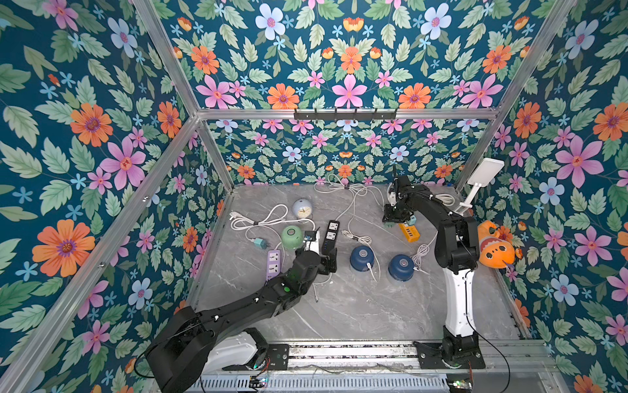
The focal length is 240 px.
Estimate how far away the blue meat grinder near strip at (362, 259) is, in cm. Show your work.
Edges: (350, 259), (374, 259)
True size ≈ 8.7 cm
Size in pixels = 374 - 350 = 24 px
Depth = focal length × true size / size in pixels = 240 × 8.7 / 24 = 87.0 cm
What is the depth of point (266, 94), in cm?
90.0
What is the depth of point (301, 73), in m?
0.845
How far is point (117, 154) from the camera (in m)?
0.629
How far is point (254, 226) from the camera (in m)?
1.056
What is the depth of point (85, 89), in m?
0.553
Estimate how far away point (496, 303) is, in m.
0.859
